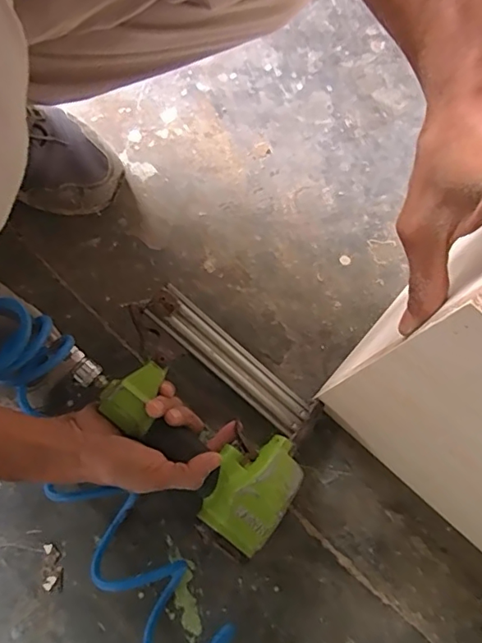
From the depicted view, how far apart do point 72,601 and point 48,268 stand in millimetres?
338

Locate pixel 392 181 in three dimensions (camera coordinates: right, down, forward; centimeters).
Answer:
(18.0, -16.5, 62.0)

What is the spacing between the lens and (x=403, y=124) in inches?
25.38

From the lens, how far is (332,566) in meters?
0.50

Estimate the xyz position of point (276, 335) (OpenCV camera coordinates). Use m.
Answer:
(0.038, 0.016, 0.561)

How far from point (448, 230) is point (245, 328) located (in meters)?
0.32

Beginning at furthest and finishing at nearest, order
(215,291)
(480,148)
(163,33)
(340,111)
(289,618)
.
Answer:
(340,111)
(215,291)
(289,618)
(163,33)
(480,148)

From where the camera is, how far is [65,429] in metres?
0.43

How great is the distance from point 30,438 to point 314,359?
0.30 meters

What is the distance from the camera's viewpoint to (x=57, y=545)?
485 mm

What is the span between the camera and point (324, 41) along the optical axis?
0.66m

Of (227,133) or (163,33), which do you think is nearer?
(163,33)

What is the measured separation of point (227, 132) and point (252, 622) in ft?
1.75

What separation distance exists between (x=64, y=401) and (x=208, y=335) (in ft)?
0.54

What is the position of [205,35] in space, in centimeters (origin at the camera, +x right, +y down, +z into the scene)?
(-2.9, -23.4, 43.1)

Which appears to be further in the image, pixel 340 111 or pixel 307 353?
pixel 340 111

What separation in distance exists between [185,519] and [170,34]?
17.24 inches

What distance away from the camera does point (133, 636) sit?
18.51 inches

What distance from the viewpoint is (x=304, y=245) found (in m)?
0.59

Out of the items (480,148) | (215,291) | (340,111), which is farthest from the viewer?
(340,111)

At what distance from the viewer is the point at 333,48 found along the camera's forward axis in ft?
2.17

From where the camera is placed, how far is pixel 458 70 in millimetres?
253

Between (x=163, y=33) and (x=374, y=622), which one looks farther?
(x=374, y=622)
